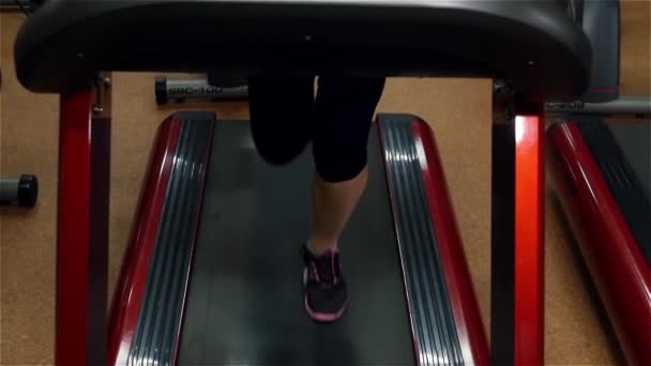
(1) The black capri legging or the athletic sneaker, farther from camera?
Solution: The athletic sneaker
(2) What's the camera depth reading for the surface at 263,119? [feet] No need to be exact.
Solution: Around 8 feet
(3) Measure the straight-line distance from the athletic sneaker @ 323,286 to the black capri legging @ 315,120. [feet] No need to be exact.
Solution: Around 2 feet
(4) How far away does the surface at 82,185 sit from the point where this was shot? [feet] No need to be exact.
Solution: Around 6 feet
(5) Say whether the surface at 99,120 is located less than 5 feet from the camera that shot this.
Solution: No
(6) Estimate the distance from the camera to the surface at 228,294. [feet] No need to be exact.
Solution: Around 8 feet
